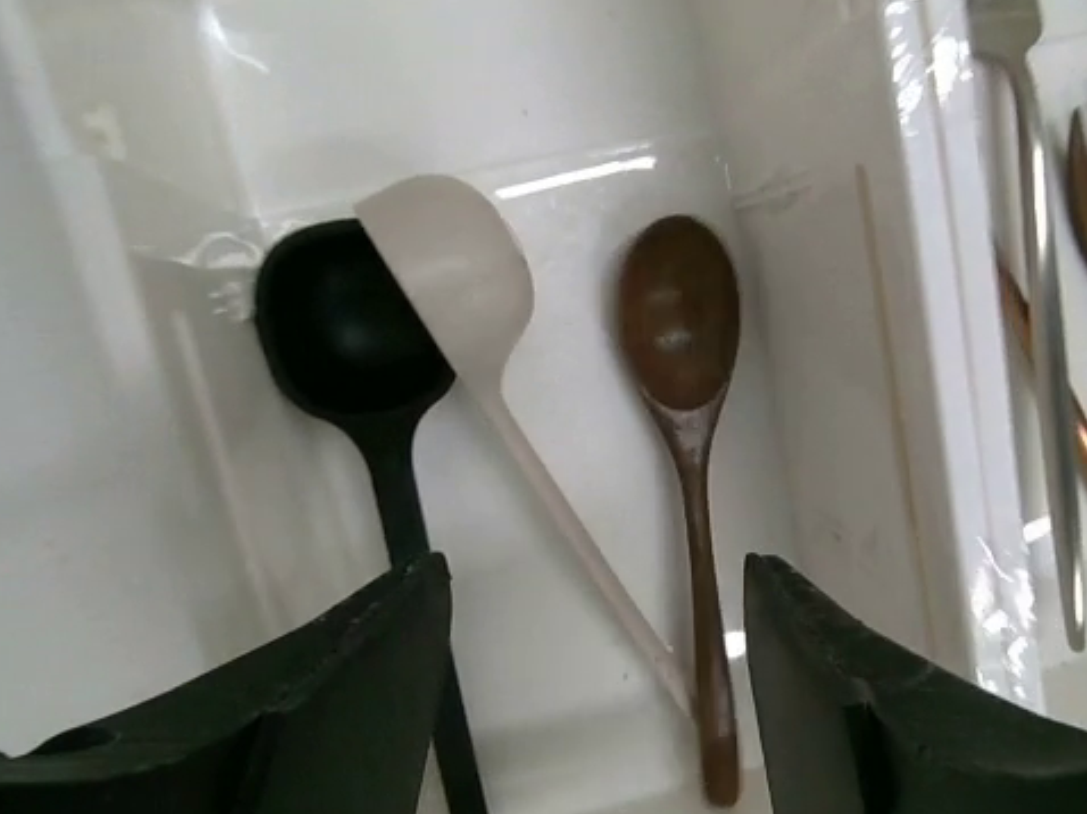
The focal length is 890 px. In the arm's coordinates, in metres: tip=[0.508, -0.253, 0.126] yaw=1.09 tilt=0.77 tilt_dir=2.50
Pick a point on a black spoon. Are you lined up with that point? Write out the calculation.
Black spoon: pixel (353, 355)
Spot straight below the gripper: (552, 496)
Offset right in the image ≈ -0.047 m
Offset up in the image ≈ 0.038 m
Image right, in the arm's axes = (cos(yaw), sin(yaw)) = (cos(1.09), sin(1.09)) = (0.462, 0.887)
Image up, in the arm's axes = (-sin(yaw), cos(yaw)) = (-0.887, 0.462)
Move = offset right × image right + offset up × image up = -0.047 × (0.462, 0.887) + 0.038 × (-0.887, 0.462) = (-0.055, -0.024) m
New position = tip + move = (0.508, -0.253) + (-0.055, -0.024) = (0.453, -0.277) m
Distance to move = √((-0.055)² + (-0.024)²) = 0.060 m
Lined up (within 0.02 m)? 0.060 ≥ 0.02, so no
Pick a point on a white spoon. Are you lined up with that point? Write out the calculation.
White spoon: pixel (444, 237)
Spot straight below the gripper: (552, 496)
Offset right in the image ≈ -0.024 m
Offset up in the image ≈ 0.062 m
Image right, in the arm's axes = (cos(yaw), sin(yaw)) = (cos(1.09), sin(1.09)) = (0.462, 0.887)
Image up, in the arm's axes = (-sin(yaw), cos(yaw)) = (-0.887, 0.462)
Move = offset right × image right + offset up × image up = -0.024 × (0.462, 0.887) + 0.062 × (-0.887, 0.462) = (-0.066, 0.007) m
New position = tip + move = (0.508, -0.253) + (-0.066, 0.007) = (0.442, -0.246) m
Distance to move = √((-0.066)² + 0.007²) = 0.066 m
Lined up (within 0.02 m)? 0.066 ≥ 0.02, so no
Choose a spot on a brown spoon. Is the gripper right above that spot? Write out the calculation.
Brown spoon: pixel (676, 287)
Spot straight below the gripper: (552, 496)
Offset right in the image ≈ 0.031 m
Offset up in the image ≈ 0.053 m
Image right, in the arm's axes = (cos(yaw), sin(yaw)) = (cos(1.09), sin(1.09)) = (0.462, 0.887)
Image up, in the arm's axes = (-sin(yaw), cos(yaw)) = (-0.887, 0.462)
Move = offset right × image right + offset up × image up = 0.031 × (0.462, 0.887) + 0.053 × (-0.887, 0.462) = (-0.033, 0.052) m
New position = tip + move = (0.508, -0.253) + (-0.033, 0.052) = (0.475, -0.201) m
Distance to move = √((-0.033)² + 0.052²) = 0.062 m
Lined up (within 0.02 m)? 0.062 ≥ 0.02, so no
